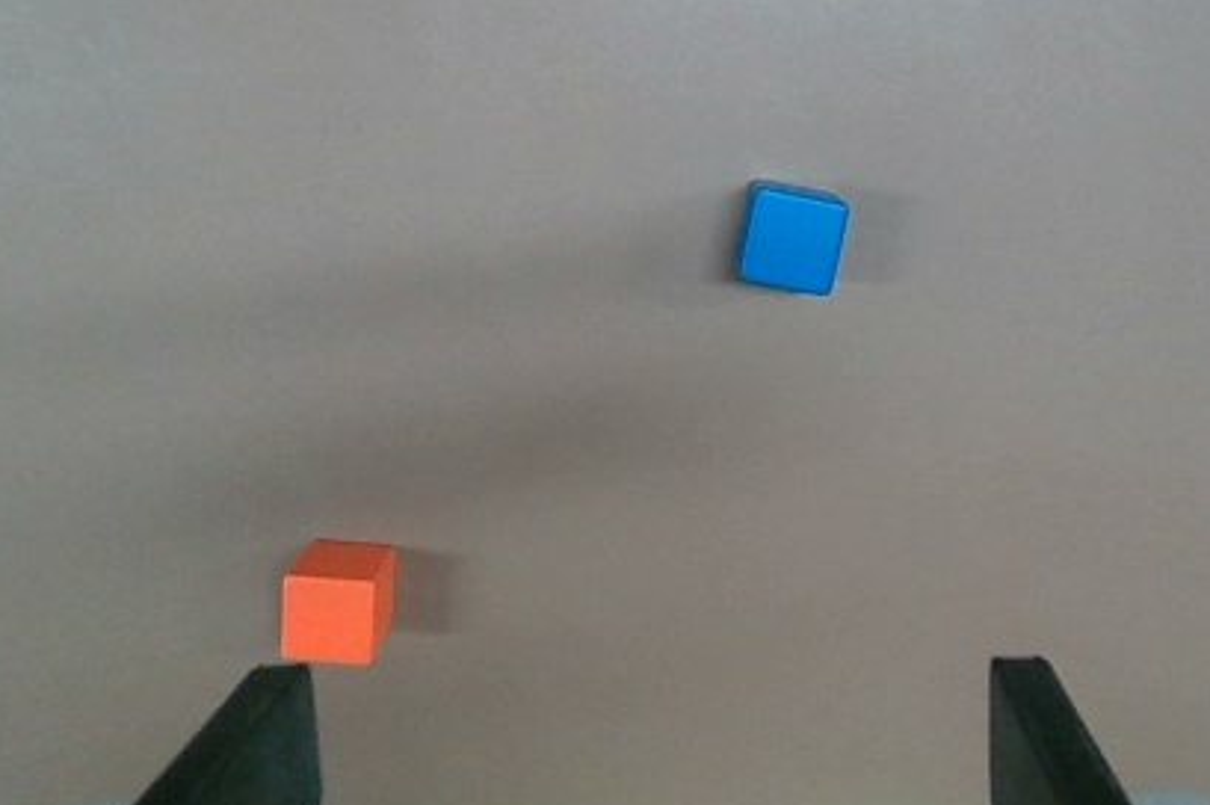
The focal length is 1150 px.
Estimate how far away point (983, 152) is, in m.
0.638
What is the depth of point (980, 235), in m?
0.646
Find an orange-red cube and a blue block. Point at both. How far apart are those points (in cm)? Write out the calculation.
Orange-red cube: pixel (338, 590), depth ≈ 62.2 cm
Blue block: pixel (797, 226), depth ≈ 59.5 cm
Offset across the image ≈ 31.7 cm
Depth offset = 62.2 - 59.5 = 2.7 cm
Total distance = sqrt(offset across the image^2 + depth offset^2) = sqrt(31.7^2 + 2.7^2) = 31.8 cm
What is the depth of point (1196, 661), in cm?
69.4
